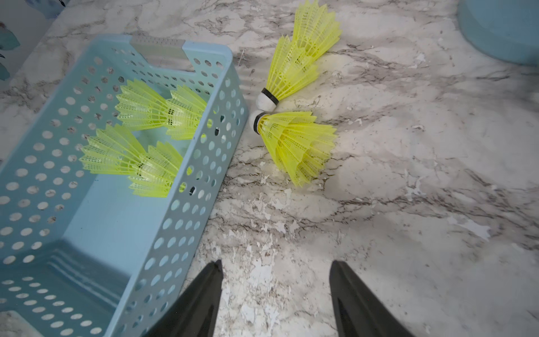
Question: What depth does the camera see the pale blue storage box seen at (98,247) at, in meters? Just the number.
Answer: 0.234

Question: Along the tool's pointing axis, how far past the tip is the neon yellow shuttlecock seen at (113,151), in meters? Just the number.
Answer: 0.141

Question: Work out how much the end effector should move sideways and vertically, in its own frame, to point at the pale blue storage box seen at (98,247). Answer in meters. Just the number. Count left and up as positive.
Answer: (0.215, -0.100)

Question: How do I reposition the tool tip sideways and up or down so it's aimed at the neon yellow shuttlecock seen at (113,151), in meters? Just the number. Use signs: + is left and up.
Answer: (0.187, 0.005)

